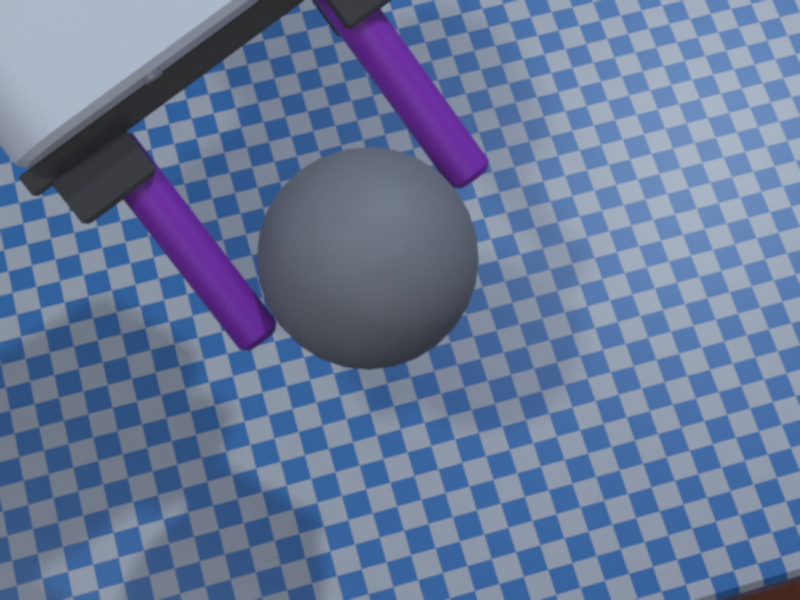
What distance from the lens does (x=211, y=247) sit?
33.5 cm

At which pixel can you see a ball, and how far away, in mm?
(367, 258), 319 mm

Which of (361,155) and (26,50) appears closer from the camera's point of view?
(26,50)

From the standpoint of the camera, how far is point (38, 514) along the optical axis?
44.0 cm

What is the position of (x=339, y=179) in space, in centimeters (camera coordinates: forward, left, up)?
(32.7, 1.5, 2.9)

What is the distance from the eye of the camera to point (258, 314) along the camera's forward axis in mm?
337

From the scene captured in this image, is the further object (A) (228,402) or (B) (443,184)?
(A) (228,402)

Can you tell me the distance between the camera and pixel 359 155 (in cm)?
33.4

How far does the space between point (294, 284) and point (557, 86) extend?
0.21 m

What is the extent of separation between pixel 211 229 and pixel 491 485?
0.13m

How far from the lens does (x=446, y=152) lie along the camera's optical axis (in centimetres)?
34.3

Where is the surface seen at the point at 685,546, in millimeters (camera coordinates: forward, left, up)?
(441, -93, -80)

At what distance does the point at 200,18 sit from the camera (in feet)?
1.01

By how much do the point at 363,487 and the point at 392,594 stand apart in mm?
36

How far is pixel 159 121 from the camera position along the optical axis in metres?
0.49

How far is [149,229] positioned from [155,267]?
0.14 meters

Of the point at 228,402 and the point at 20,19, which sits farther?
the point at 228,402

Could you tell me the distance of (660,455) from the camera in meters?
0.45
